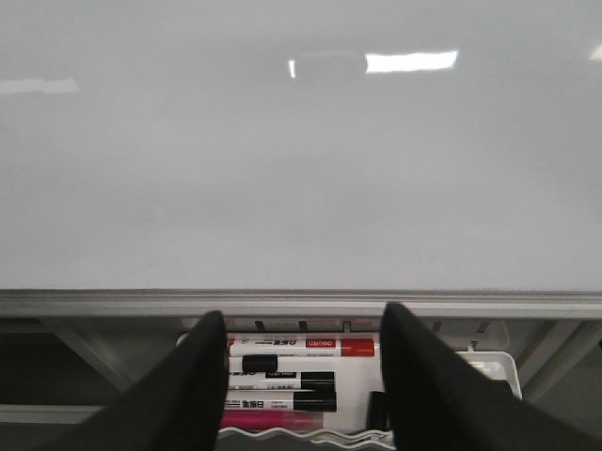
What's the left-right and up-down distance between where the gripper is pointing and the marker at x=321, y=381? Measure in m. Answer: right by 0.018, then down by 0.217
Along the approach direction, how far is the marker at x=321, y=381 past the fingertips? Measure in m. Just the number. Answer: 0.241
